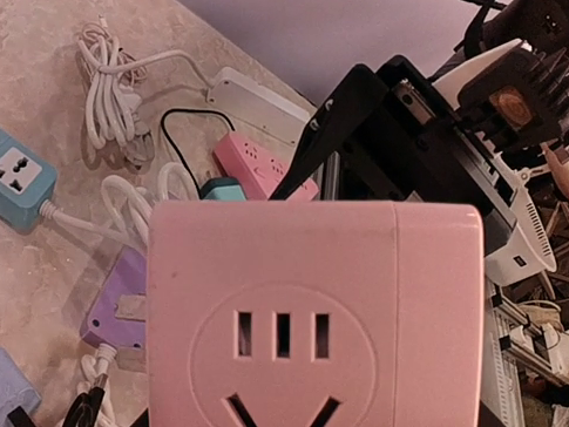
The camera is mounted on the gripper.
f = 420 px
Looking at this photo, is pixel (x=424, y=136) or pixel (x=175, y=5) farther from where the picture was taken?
pixel (x=175, y=5)
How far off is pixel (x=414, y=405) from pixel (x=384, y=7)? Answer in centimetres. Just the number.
72.5
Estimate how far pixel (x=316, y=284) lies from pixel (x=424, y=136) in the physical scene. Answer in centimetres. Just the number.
14.9
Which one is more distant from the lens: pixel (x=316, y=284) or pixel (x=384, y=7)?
pixel (x=384, y=7)
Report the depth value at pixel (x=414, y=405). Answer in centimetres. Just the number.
6.2
